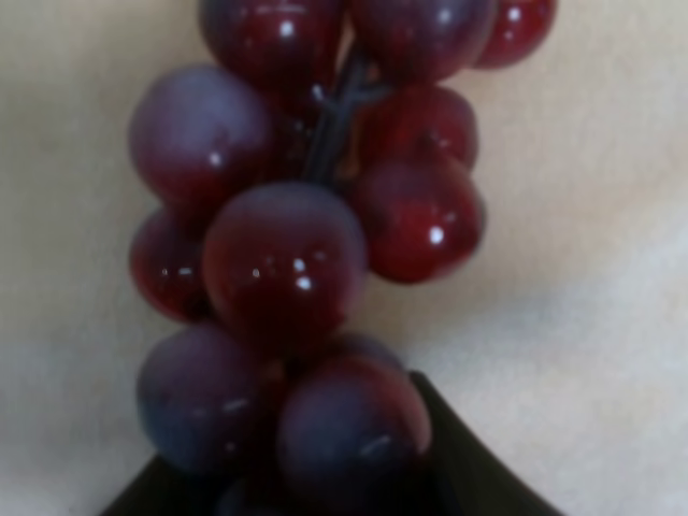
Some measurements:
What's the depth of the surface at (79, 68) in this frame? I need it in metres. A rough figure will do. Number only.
0.11

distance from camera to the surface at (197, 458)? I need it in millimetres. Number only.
92

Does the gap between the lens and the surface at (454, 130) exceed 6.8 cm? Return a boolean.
true

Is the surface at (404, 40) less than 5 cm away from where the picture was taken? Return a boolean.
false

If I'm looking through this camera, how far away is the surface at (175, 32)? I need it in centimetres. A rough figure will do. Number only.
11

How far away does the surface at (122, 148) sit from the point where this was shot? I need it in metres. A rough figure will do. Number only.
0.11

